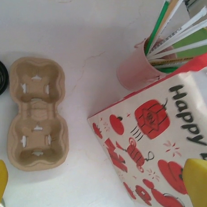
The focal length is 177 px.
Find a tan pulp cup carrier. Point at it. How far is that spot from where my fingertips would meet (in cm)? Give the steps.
Where the fingertips would meet: at (94, 168), depth ≈ 9.4 cm
Tan pulp cup carrier: at (38, 114), depth ≈ 32.1 cm
Forward = object depth - fingertip depth = 32.1 - 9.4 = 22.7 cm
Right of the fingertips ≈ -9.9 cm
Down from the fingertips ≈ -1.4 cm
Total distance = √(forward² + right² + down²) = √(22.7² + (-9.9)² + (-1.4)²) = 24.8 cm
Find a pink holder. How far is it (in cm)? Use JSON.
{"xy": [136, 69], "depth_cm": 39.8}
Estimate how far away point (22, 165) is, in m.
0.289
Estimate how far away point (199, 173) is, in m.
0.081
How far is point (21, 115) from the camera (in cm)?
31.3
